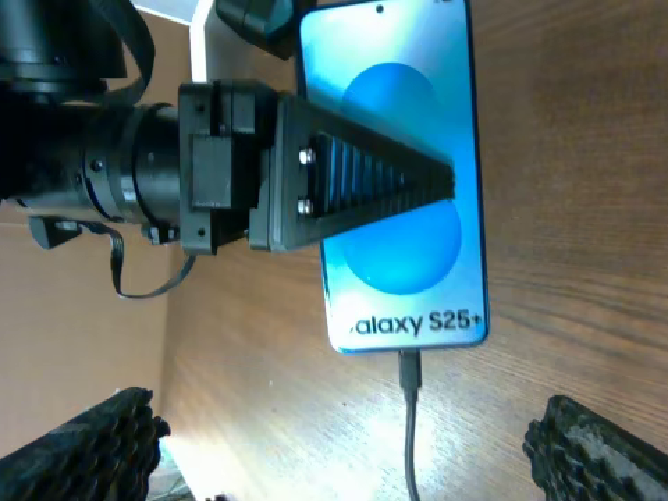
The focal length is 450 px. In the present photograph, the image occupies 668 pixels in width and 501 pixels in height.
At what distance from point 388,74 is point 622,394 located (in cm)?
17.7

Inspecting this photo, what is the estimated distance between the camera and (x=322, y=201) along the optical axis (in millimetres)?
171

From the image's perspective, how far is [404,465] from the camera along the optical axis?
0.32 meters

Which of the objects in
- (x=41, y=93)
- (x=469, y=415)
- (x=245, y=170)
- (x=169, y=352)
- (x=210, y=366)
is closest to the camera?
(x=245, y=170)

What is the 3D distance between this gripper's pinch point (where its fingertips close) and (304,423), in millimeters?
366

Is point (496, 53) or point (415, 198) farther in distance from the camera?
point (496, 53)

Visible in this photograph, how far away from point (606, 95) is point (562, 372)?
14.1cm

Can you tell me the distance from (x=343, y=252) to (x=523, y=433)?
0.15m

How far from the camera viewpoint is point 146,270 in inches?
34.24

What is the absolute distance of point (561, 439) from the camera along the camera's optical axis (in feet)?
0.27

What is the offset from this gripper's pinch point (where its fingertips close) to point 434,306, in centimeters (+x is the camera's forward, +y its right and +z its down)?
(9.0, 3.8, -1.1)

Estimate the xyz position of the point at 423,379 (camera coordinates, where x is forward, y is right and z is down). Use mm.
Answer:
(307, 62, 88)

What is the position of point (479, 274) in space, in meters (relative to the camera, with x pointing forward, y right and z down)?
(0.176, 0.057, 0.010)

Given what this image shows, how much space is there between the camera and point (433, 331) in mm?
186

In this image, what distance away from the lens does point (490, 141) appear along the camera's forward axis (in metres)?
0.27

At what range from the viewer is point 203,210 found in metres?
0.17

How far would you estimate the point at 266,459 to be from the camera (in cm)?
49.7

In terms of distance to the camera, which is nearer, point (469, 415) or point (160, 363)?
point (469, 415)

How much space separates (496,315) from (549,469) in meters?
0.18

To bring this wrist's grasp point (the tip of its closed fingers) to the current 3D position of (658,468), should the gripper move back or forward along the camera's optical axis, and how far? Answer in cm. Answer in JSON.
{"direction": "back", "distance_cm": 3.4}

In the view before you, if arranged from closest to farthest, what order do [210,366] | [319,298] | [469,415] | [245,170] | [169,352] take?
[245,170] → [469,415] → [319,298] → [210,366] → [169,352]

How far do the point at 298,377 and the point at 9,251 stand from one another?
23.88 inches

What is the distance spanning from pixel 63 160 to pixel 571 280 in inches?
9.67

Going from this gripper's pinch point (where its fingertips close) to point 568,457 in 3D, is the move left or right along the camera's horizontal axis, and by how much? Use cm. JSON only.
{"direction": "right", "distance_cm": 4.0}

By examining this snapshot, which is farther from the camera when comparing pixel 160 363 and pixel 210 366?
pixel 160 363

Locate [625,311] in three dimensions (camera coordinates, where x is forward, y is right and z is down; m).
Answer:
(0.203, 0.135, 0.028)

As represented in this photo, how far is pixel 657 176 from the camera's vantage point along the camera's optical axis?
7.69 inches
